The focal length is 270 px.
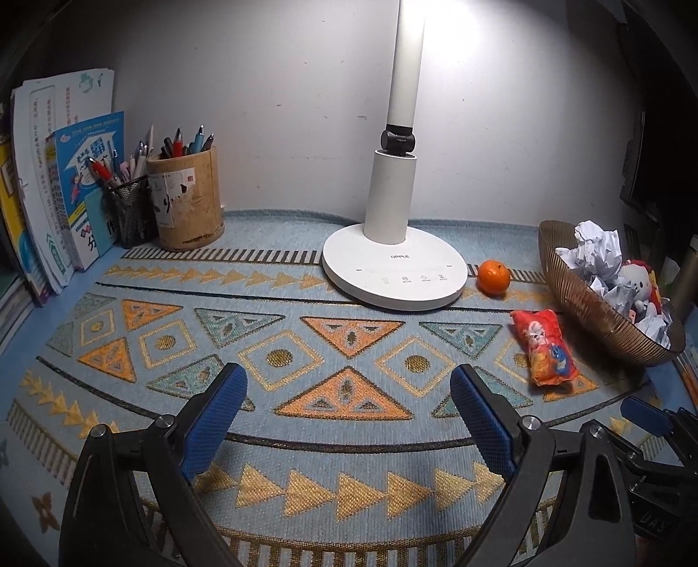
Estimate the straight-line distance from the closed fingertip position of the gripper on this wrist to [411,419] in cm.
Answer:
6.6

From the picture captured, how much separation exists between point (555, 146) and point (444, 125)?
19.4 centimetres

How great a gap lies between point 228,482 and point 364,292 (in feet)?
0.586

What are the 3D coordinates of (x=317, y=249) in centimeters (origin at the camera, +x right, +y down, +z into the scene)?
(-3.3, -4.8, 30.9)

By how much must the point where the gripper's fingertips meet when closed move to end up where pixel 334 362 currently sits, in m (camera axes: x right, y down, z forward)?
(-0.008, 0.016, 0.057)

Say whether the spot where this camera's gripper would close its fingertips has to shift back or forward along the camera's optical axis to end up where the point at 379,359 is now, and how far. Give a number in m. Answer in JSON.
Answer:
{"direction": "forward", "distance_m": 0.061}

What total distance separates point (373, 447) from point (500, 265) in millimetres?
224

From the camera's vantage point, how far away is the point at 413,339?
0.686 ft

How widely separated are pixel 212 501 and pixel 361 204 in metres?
0.359

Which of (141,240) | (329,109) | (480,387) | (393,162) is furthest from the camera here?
(141,240)

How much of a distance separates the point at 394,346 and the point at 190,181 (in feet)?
0.912

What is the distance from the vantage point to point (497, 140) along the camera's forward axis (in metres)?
0.285

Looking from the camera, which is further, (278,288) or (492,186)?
(492,186)

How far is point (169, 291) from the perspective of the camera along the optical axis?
234 mm

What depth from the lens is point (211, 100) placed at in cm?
26.1

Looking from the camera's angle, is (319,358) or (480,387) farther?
(319,358)

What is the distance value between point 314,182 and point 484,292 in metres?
0.255

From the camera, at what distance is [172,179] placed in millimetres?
238

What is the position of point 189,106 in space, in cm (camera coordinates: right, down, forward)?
(-22.0, -26.0, 26.1)

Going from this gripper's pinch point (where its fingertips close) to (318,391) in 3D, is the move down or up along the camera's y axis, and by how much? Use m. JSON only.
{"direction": "down", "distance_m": 0.031}

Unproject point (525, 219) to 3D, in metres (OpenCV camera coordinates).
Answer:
(0.290, -0.115, 0.350)

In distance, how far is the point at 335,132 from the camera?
297 millimetres

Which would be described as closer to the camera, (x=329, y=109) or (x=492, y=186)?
(x=329, y=109)

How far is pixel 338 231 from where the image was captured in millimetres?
312

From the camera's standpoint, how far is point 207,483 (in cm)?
10.6

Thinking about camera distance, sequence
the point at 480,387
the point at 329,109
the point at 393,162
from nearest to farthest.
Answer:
the point at 480,387 < the point at 393,162 < the point at 329,109

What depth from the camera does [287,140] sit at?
30.4cm
